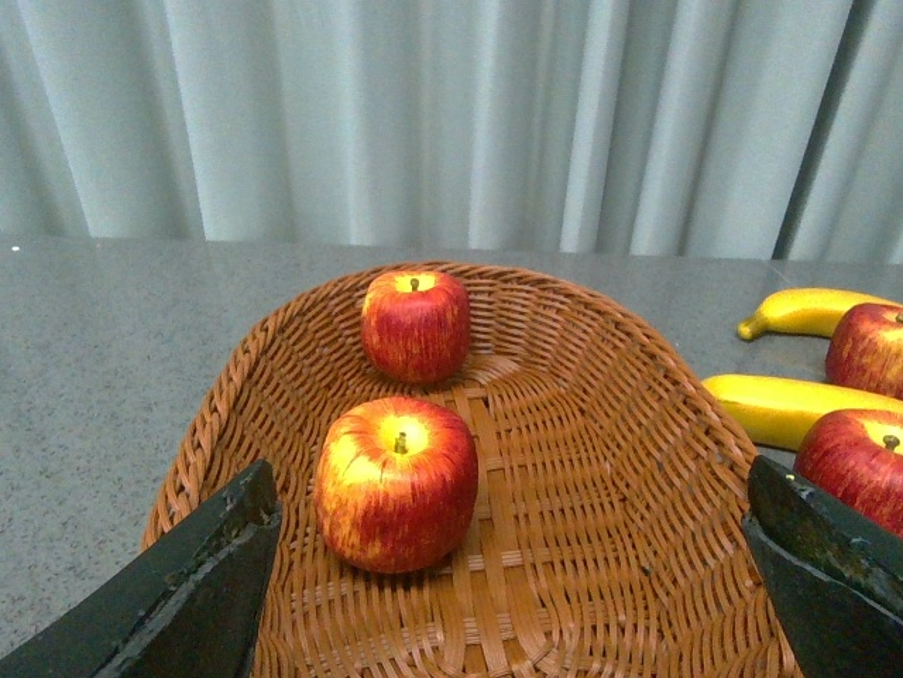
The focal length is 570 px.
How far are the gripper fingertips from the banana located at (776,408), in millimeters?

296 millimeters

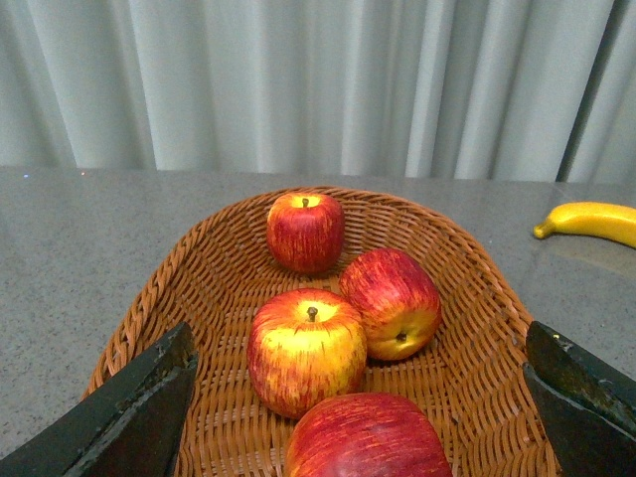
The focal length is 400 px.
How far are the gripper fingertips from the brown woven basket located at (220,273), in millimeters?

248 millimeters

